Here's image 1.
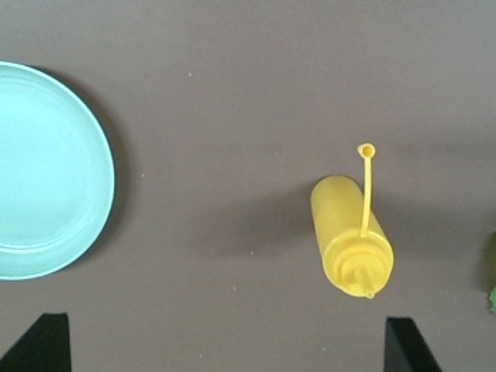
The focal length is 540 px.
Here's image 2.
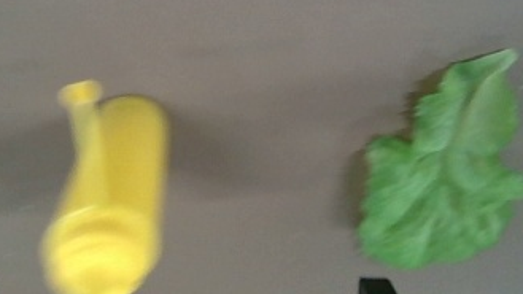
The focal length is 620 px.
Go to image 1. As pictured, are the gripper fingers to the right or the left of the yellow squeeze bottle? left
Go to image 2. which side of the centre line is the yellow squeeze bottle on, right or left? left
